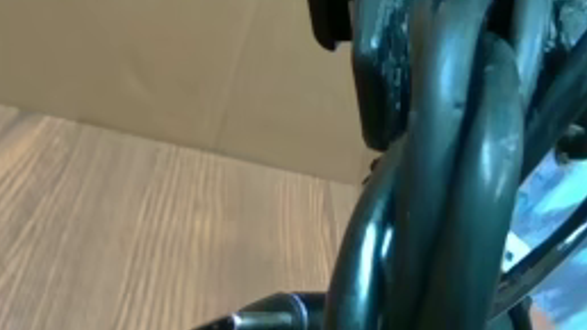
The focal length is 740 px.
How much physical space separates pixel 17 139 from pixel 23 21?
13.2 cm

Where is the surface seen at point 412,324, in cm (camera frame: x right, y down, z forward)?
(1.1, 1.5, 6.8)

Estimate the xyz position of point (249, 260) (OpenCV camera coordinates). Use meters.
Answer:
(-0.044, 0.100, 0.798)

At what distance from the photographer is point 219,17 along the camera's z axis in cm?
85.0

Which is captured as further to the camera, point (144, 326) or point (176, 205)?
point (176, 205)

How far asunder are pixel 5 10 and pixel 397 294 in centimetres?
85.5

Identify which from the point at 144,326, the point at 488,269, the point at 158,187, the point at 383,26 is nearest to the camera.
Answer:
the point at 488,269

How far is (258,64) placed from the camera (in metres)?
0.884

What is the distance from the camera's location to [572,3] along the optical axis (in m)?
0.093

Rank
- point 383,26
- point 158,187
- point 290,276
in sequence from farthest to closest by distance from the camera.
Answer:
point 158,187, point 290,276, point 383,26

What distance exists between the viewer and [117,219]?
792 millimetres

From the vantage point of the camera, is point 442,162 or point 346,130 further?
point 346,130

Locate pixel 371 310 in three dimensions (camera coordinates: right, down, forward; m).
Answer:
(0.008, 0.014, 0.071)

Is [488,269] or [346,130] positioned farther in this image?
[346,130]

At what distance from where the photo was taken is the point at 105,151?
88.8 cm

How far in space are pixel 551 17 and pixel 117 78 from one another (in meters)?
0.837

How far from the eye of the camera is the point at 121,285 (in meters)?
0.714

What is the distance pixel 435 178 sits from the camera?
0.069 meters

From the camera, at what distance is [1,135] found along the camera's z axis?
0.857m

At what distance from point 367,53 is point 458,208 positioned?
0.115ft

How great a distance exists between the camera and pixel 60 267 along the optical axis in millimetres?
713

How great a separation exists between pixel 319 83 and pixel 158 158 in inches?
8.40
